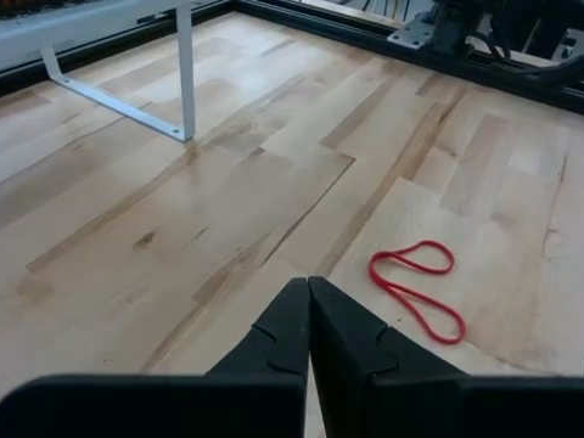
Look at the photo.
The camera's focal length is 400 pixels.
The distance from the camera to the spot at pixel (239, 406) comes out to 35 mm.
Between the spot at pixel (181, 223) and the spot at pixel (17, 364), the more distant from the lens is the spot at pixel (181, 223).
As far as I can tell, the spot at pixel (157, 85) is 469 mm from the camera.
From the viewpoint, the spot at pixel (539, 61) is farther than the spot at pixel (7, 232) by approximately 327 mm.
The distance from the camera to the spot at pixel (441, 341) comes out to 258 mm.
